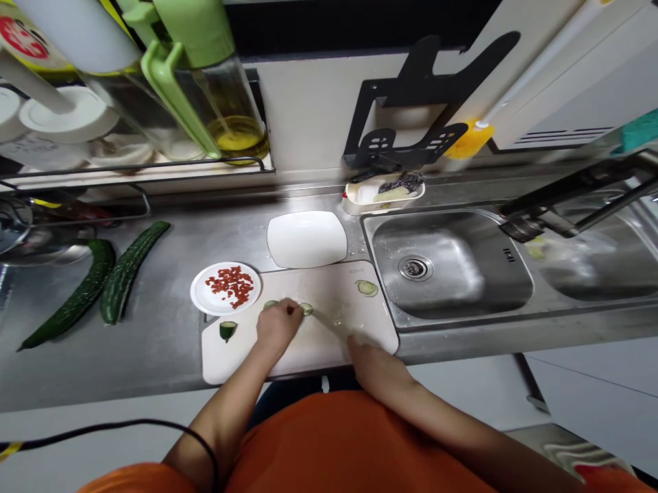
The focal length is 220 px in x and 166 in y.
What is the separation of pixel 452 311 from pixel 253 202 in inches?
28.30

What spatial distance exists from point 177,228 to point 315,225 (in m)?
0.354

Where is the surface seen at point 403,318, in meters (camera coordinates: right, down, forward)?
(0.165, 0.214, 0.513)

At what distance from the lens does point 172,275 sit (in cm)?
47.7

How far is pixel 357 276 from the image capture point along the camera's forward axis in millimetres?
499

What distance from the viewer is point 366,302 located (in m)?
0.481

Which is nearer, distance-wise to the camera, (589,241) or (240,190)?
(240,190)

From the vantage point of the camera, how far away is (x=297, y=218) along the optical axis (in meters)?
0.520

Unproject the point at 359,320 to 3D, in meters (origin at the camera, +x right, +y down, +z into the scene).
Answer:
(0.062, 0.210, 0.477)

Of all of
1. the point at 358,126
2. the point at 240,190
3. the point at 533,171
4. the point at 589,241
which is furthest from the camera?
the point at 589,241

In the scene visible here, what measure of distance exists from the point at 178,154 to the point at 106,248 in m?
0.408

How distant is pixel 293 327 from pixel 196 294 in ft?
0.759

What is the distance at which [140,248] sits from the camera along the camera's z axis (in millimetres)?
464

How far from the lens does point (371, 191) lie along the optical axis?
1.688ft

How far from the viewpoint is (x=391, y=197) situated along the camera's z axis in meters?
0.508

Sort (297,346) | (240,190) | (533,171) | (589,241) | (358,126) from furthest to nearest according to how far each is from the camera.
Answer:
(589,241) > (533,171) > (240,190) > (297,346) > (358,126)

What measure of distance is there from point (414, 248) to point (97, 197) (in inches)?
35.14

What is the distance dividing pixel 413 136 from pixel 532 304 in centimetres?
57.2

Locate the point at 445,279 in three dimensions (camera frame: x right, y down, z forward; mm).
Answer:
(364, 136, 727)

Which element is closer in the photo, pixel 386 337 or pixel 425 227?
pixel 386 337

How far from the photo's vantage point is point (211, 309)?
0.433 m

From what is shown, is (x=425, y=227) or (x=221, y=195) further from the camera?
(x=425, y=227)

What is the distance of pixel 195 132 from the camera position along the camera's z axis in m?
0.180
